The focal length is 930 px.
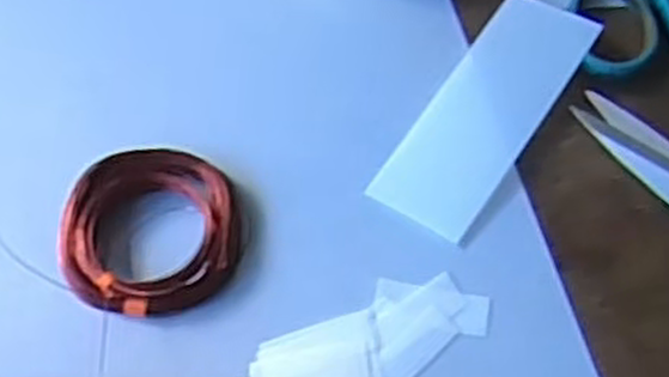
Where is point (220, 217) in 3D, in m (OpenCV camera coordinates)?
(-0.042, 0.011, 0.354)

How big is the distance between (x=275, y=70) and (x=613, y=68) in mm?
144

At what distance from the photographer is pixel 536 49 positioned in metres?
0.39

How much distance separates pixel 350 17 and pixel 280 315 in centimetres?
13.9

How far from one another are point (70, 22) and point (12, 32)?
0.079 feet

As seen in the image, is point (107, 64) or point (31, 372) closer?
point (31, 372)

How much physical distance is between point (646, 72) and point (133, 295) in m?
0.23

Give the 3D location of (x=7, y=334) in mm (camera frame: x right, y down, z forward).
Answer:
(-117, 53, 352)

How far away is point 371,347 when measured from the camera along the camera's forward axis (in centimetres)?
34.5

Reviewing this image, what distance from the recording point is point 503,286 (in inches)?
13.87

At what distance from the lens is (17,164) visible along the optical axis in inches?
15.23

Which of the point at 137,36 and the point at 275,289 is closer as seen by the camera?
the point at 275,289

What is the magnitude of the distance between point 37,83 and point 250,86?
89 millimetres

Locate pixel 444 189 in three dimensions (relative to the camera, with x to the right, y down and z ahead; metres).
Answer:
(0.044, 0.000, 0.368)

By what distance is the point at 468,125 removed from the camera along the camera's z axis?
378mm

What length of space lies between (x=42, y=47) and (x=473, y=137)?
0.19 m

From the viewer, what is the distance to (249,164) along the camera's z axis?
384mm

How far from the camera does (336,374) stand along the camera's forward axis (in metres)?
0.34

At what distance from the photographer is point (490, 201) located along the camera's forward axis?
36.4 cm

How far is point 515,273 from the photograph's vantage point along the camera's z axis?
13.94 inches
